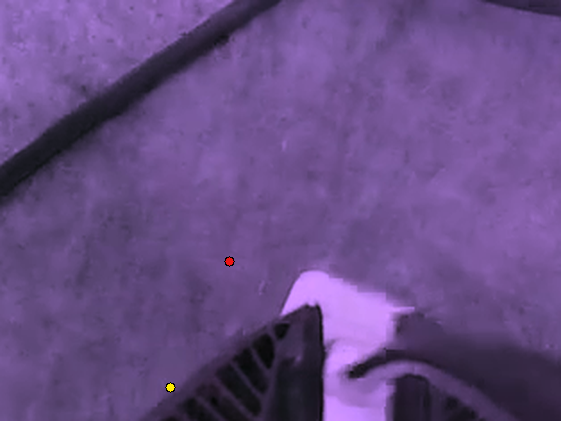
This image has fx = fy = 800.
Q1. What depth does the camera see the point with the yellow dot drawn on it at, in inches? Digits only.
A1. 7

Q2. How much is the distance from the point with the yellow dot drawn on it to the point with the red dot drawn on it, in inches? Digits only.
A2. 1

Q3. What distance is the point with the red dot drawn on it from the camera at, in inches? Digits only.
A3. 7

